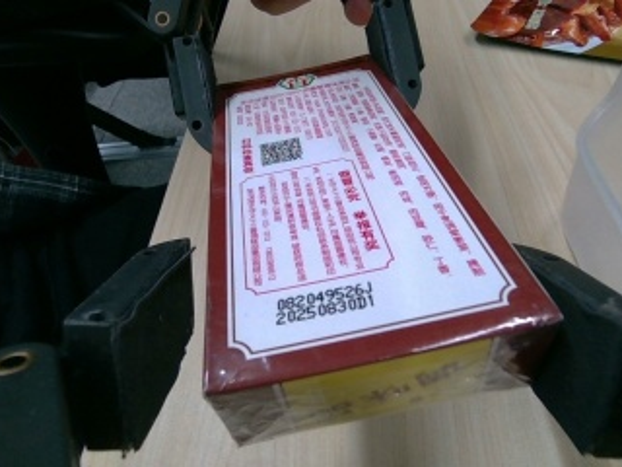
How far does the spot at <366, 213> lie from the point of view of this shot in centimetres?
7.6 cm.
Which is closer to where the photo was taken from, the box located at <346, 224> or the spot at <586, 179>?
The box located at <346, 224>.
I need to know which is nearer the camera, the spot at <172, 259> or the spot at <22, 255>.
The spot at <172, 259>.
